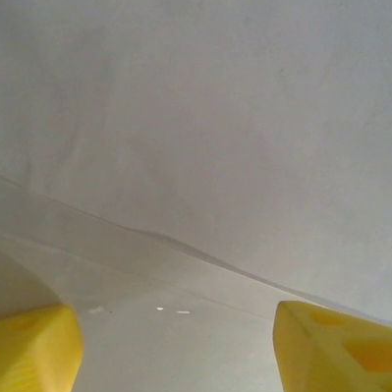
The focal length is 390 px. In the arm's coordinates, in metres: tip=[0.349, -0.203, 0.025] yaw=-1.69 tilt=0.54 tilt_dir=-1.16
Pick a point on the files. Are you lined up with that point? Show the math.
Files: at (134, 281)
Going straight down, the gripper lands at: (161, 312)
Offset right in the image ≈ -0.007 m
Offset up in the image ≈ 0.010 m
Image right, in the arm's axes = (cos(yaw), sin(yaw)) = (cos(-1.69), sin(-1.69)) = (-0.119, -0.993)
Image up, in the arm's axes = (-sin(yaw), cos(yaw)) = (0.993, -0.119)
Move = offset right × image right + offset up × image up = -0.007 × (-0.119, -0.993) + 0.010 × (0.993, -0.119) = (0.011, 0.006) m
New position = tip + move = (0.349, -0.203) + (0.011, 0.006) = (0.360, -0.197) m
Distance to move = √(0.011² + 0.006²) = 0.013 m
Lined up (within 0.02 m)? 0.013 < 0.02, so yes
